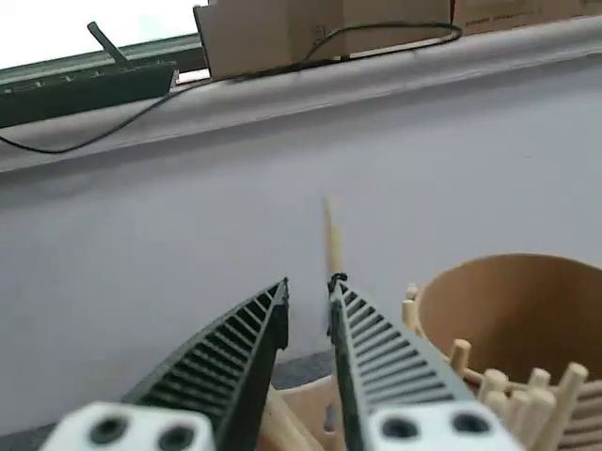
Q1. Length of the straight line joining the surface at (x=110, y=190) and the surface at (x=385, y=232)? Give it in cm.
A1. 23.5cm or so.

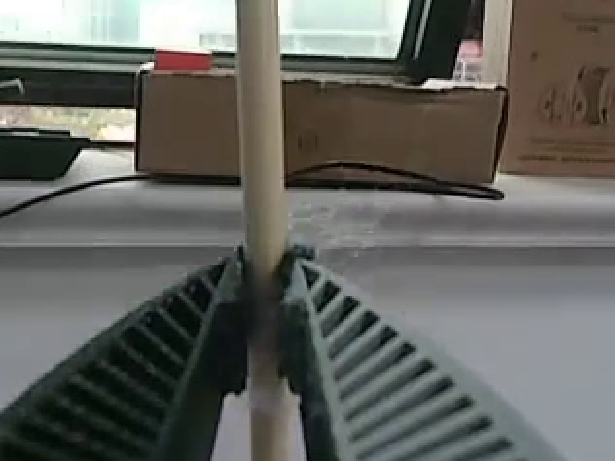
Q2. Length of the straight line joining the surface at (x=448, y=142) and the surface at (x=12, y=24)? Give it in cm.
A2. 43.8cm or so.

